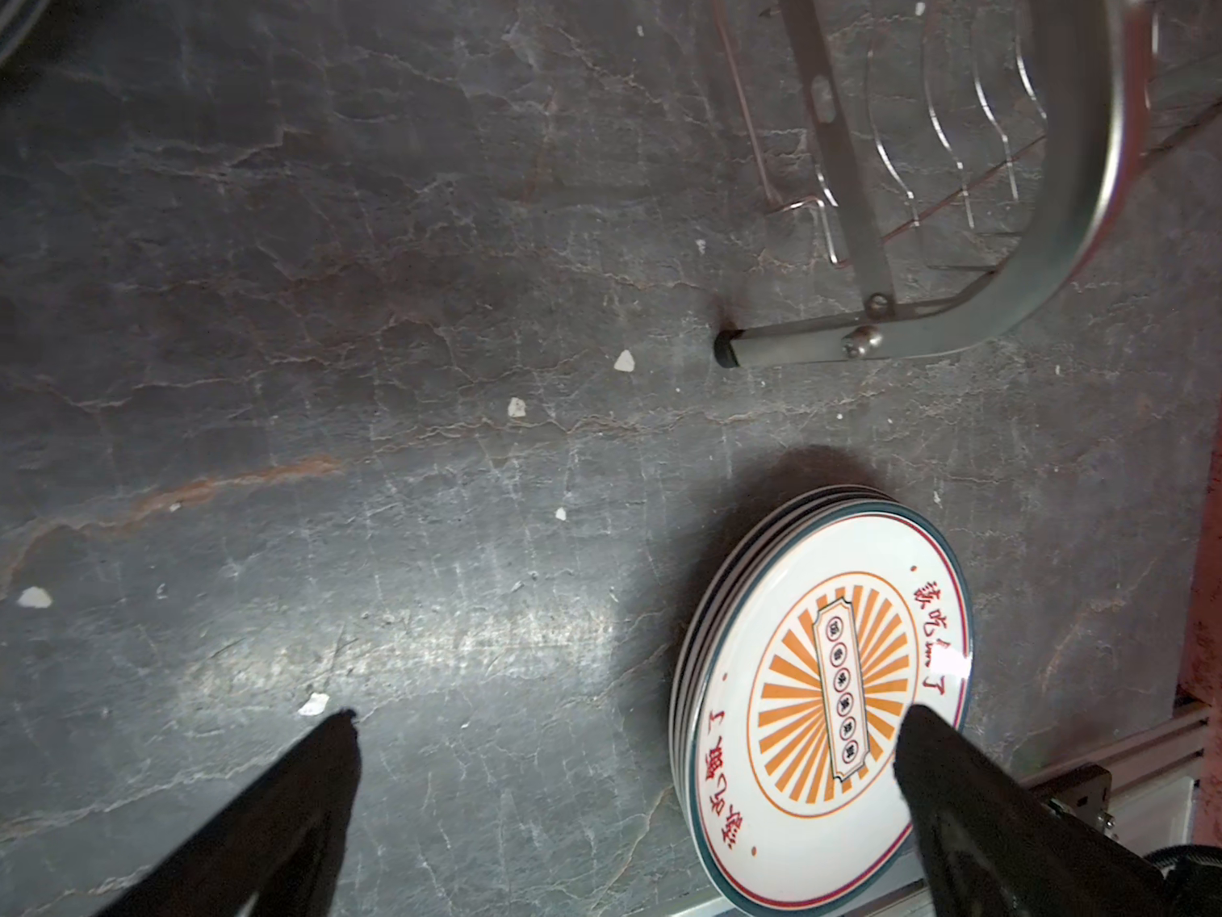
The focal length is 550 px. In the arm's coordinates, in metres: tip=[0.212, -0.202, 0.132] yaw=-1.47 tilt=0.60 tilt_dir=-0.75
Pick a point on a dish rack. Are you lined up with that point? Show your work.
Dish rack: at (960, 131)
Spot straight below the gripper: (478, 547)
Gap right in the picture ≈ 0.269 m
Gap up in the picture ≈ 0.187 m
Picture right, in the arm's axes = (cos(yaw), sin(yaw)) = (cos(-1.47), sin(-1.47)) = (0.101, -0.995)
Picture up, in the arm's axes = (-sin(yaw), cos(yaw)) = (0.995, 0.101)
Move = gap right × picture right + gap up × picture up = 0.269 × (0.101, -0.995) + 0.187 × (0.995, 0.101) = (0.213, -0.249) m
New position = tip + move = (0.212, -0.202) + (0.213, -0.249) = (0.425, -0.451) m
Distance to move = √(0.213² + (-0.249)²) = 0.328 m
Lined up (within 0.02 m)? 0.328 ≥ 0.02, so no
